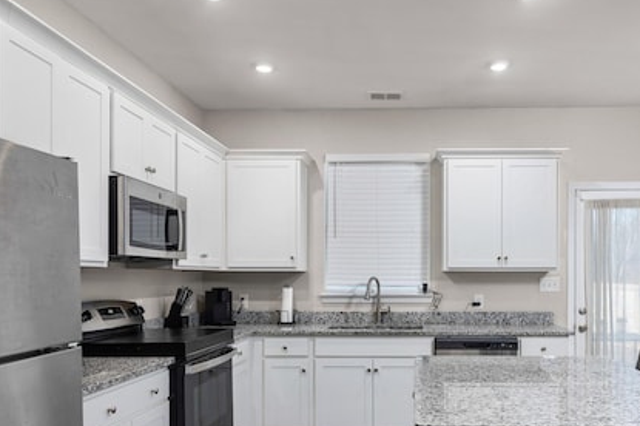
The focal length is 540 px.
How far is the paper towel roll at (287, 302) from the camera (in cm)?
431.2
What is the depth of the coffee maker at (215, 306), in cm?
416.4
